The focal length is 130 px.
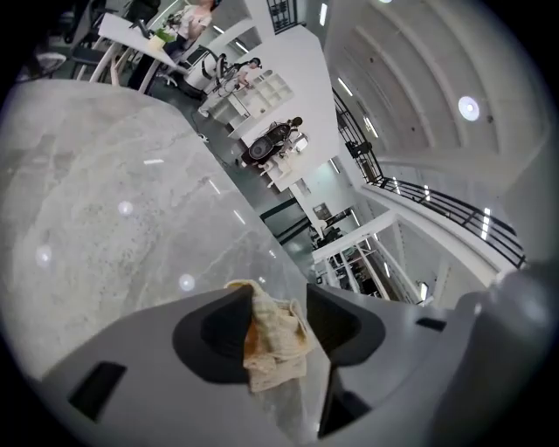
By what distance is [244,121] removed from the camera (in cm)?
249.5

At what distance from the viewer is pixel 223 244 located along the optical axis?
0.812 ft

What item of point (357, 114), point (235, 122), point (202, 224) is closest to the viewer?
point (202, 224)

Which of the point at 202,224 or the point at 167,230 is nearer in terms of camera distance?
the point at 167,230

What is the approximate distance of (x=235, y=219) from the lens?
1.053 feet

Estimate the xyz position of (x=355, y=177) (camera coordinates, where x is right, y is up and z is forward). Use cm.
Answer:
(286.9, 168.6, 445.8)

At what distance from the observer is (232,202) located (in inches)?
13.62

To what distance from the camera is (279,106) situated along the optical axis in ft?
8.65

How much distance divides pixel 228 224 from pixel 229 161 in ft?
7.46

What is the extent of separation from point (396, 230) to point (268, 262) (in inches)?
171.21

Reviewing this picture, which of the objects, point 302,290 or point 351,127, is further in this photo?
point 351,127

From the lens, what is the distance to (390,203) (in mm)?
2791

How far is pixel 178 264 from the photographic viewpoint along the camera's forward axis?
154mm

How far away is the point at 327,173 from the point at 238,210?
19.179 ft

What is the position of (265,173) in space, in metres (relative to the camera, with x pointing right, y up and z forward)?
(-0.389, 1.333, 3.456)

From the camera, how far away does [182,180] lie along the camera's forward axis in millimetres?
230

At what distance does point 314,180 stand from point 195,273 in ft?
19.57
